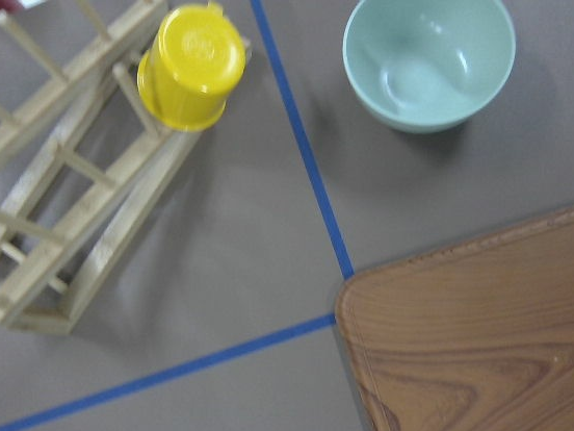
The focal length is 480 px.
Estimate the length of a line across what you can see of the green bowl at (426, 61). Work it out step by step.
Physical size ≈ 12.9 cm
Opposite edges: (344, 66), (512, 66)
Apparent size = 512 − 344 = 168 px
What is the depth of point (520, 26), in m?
0.44
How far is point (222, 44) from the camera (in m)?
0.36
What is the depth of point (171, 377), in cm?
41.6
